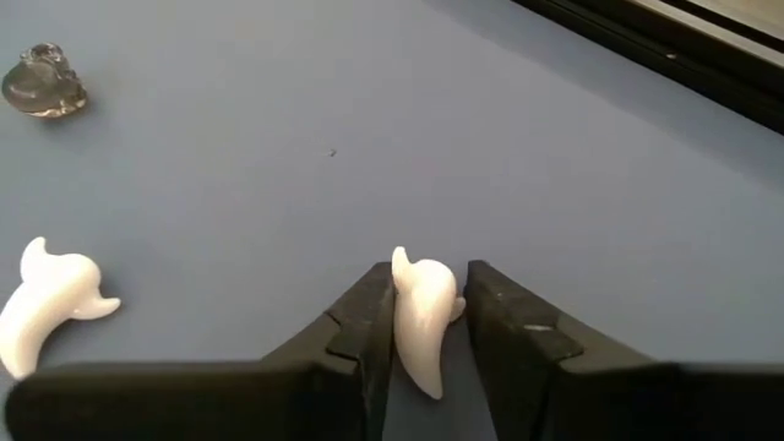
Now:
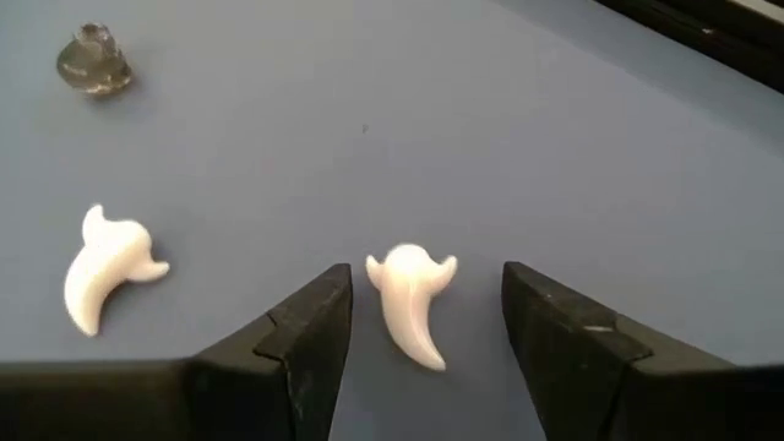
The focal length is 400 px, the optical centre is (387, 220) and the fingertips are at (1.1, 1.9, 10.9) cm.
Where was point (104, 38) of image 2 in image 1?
[57, 59]
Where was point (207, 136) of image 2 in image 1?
[169, 160]
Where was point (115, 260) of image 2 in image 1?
[59, 297]
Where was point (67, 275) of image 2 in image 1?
[2, 314]
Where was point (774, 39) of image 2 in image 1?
[733, 64]
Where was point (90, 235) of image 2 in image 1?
[29, 272]
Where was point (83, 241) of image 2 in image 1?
[21, 278]
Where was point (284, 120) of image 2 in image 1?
[253, 140]
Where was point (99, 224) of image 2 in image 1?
[41, 259]
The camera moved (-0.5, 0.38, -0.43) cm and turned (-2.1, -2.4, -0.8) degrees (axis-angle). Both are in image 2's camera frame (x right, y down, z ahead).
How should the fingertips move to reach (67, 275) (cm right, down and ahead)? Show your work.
Match in image 1: (2, 314)
Lens distortion: small
With the camera's turn undone = (2, 314) rotated by (2.1, 2.4, 0.8) degrees = (35, 290)
Parallax in x = 35 - 67 = -32 px
Pixels from centre = 35 - 387 = -352 px
Depth = (focal length * move right - pixels from centre * move ahead) / parallax = (400 * (-0.5) - (-352) * (-0.43)) / (-32) = (-200 - 151.36) / (-32) = -351.36 / (-32) = 11.0 cm
Right of the camera = (x - centre x) * depth / focal length = (67 - 387) * 11.0 / 400 = -8.8 cm
Down from the camera = (y - centre y) * depth / focal length = (275 - 220) * 11.0 / 400 = 1.5 cm
Offset = (right, down, depth) - fingertips = (-8.8, 1.5, 11.0) - (1.1, 1.9, 10.9) = (-9.9, -0.4, 0.1) cm
Between the fingers? no
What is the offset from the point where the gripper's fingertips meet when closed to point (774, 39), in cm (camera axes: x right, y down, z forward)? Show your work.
Match in image 1: (733, 64)
Lens distortion: small
With the camera's turn undone = (733, 64) rotated by (2.1, 2.4, 0.8) degrees = (772, 46)
Parallax in y = 46 - 39 = 7 px, too small to triangulate
Depth: about 12.9 cm
Right of the camera = (x - centre x) * depth / focal length = (774 - 387) * 12.9 / 400 = 12.5 cm
Down from the camera = (y - centre y) * depth / focal length = (39 - 220) * 12.9 / 400 = -5.8 cm
Offset = (right, down, depth) - fingertips = (12.5, -5.8, 12.9) - (1.1, 1.9, 10.9) = (11.4, -7.7, 2.0) cm
Between the fingers? no
